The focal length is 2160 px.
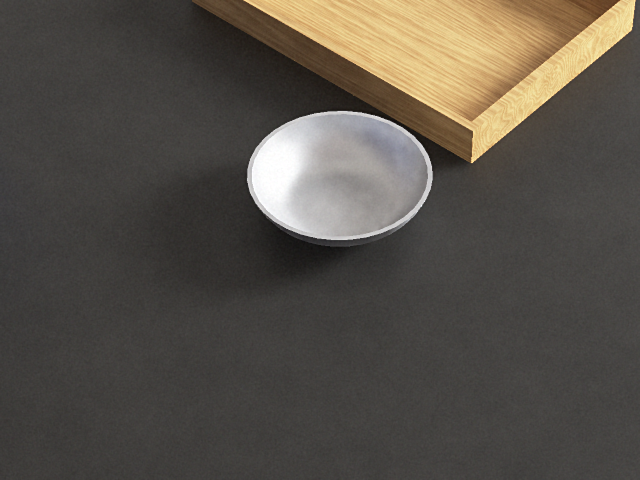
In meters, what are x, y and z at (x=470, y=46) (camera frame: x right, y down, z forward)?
(0.105, -0.135, 1.503)

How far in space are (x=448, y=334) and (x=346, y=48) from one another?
27.2 cm

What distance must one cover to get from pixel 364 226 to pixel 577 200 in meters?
0.14

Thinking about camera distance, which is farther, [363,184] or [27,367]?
[363,184]

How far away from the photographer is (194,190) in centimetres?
141.0

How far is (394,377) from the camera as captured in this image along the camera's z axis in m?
1.30

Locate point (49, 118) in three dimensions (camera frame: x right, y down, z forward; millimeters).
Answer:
(-183, -82, 1461)

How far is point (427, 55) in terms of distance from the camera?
4.910 feet

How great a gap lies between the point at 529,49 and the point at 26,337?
418mm

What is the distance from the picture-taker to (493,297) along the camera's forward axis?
1.34m

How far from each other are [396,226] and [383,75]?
0.14 meters

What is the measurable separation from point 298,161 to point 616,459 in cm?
30.5

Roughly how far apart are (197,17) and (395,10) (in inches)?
5.54

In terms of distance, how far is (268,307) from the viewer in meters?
1.34

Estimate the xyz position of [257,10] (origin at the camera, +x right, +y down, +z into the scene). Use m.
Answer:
(-0.043, -0.159, 1.495)

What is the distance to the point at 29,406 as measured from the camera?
1.28 m

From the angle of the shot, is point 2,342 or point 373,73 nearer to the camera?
point 2,342

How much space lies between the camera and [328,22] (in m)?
1.52

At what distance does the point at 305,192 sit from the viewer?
1402 millimetres

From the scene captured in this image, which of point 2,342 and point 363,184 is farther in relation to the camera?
point 363,184

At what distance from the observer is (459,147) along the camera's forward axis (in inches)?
56.06
